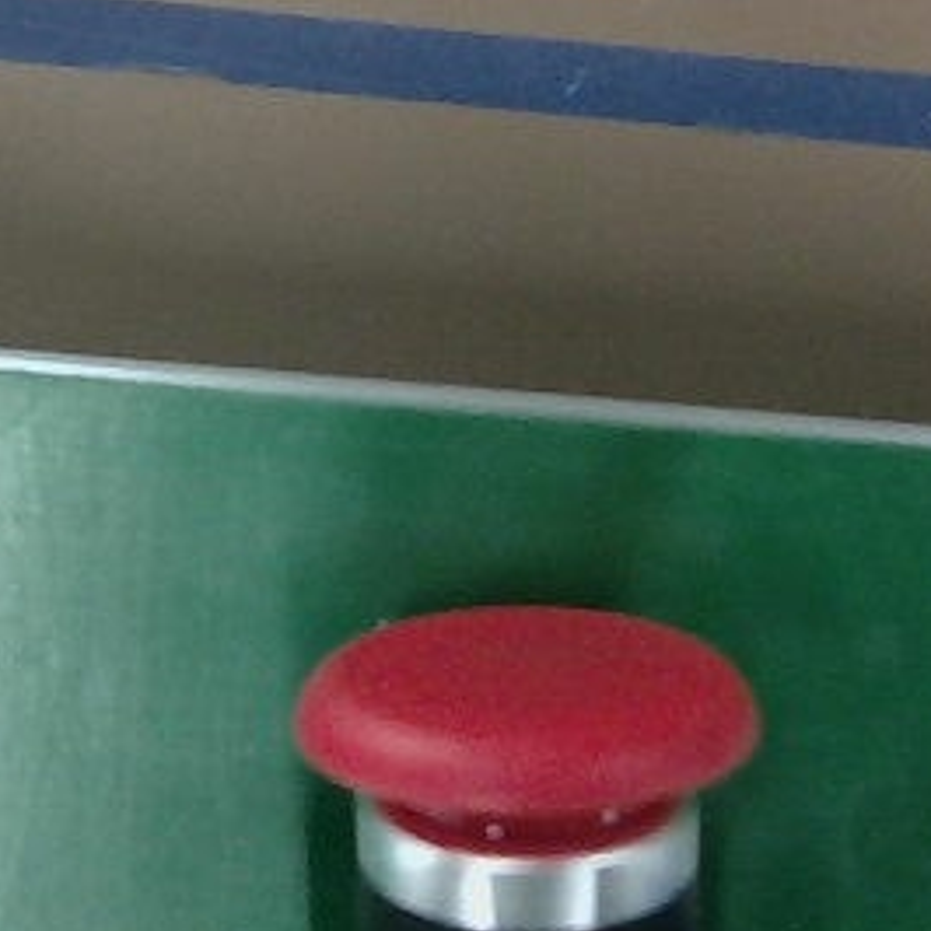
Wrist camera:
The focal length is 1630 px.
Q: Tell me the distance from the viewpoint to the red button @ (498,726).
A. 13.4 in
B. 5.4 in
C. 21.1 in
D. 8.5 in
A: B
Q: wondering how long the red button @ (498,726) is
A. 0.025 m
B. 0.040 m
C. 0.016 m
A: B
